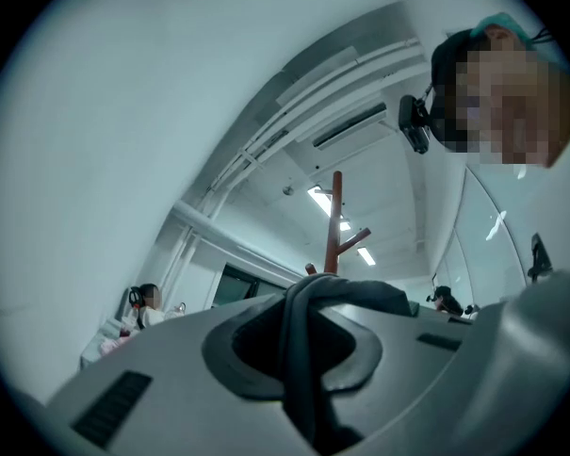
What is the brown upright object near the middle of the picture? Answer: a wooden pole with pegs
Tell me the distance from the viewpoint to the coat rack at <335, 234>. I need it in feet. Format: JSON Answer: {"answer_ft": 1.2}
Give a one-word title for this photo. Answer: Indoors
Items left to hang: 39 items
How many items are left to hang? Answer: There are 39 items left to hang.
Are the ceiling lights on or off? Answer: The ceiling lights are on.
